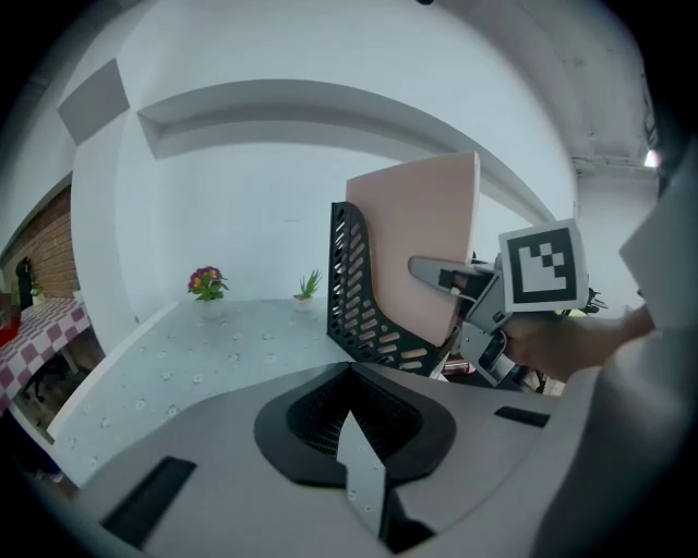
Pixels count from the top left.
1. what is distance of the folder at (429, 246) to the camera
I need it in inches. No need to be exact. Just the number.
8
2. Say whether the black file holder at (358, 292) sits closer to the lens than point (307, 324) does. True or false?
true
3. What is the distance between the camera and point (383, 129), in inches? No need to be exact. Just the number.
21
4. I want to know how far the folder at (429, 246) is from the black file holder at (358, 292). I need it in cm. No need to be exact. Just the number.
15
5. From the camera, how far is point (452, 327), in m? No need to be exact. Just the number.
0.19
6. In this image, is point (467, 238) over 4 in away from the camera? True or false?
true
